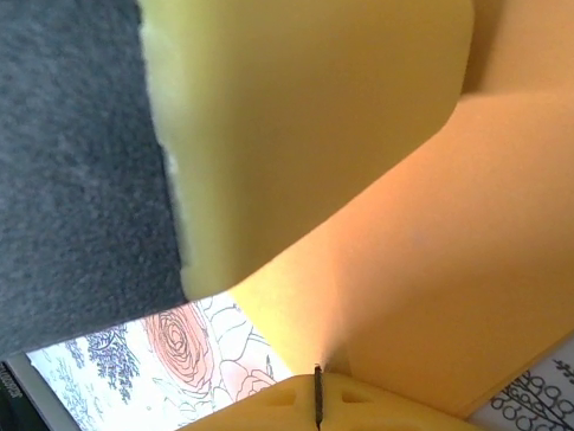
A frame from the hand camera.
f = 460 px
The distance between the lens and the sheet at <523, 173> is 56 millimeters.
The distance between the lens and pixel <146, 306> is 42 millimeters.
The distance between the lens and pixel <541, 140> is 54 millimeters.
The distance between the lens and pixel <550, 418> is 61 millimeters.
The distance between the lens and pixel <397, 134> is 49 millimeters.
